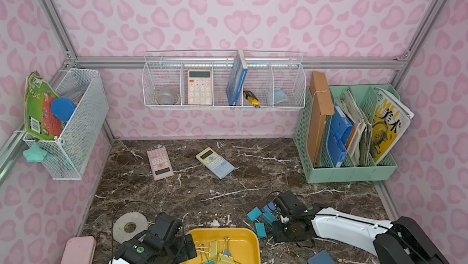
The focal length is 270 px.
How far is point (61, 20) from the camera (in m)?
0.86
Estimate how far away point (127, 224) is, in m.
0.96
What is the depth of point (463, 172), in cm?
78.0
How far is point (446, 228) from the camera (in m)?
0.84
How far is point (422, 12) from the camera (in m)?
0.86
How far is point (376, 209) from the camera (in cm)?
99.0
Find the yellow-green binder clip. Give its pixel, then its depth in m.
(213, 249), 0.884 m
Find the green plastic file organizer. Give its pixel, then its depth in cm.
(343, 134), 97.7 cm
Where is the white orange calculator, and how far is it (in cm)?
(199, 81), 95.5 cm
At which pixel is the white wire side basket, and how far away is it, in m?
(67, 157), 0.744 m
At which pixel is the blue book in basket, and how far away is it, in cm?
(236, 82), 90.5 cm
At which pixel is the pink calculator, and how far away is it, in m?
(159, 162), 1.131 m
